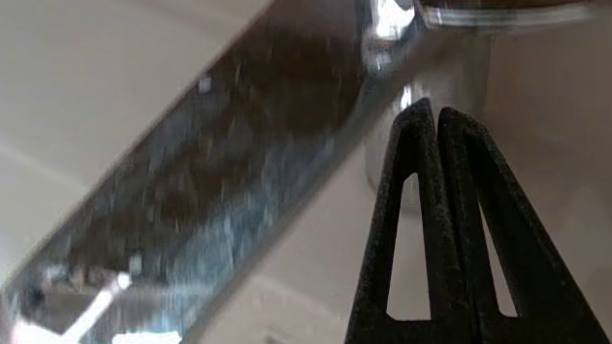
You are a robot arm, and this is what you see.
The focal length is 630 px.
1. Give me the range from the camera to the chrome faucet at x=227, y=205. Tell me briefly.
About 14.8 centimetres from the camera.
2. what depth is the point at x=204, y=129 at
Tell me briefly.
Maybe 15.6 centimetres.
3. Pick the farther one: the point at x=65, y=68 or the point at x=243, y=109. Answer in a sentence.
It's the point at x=65, y=68.
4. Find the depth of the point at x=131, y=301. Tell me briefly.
Around 14.3 centimetres.
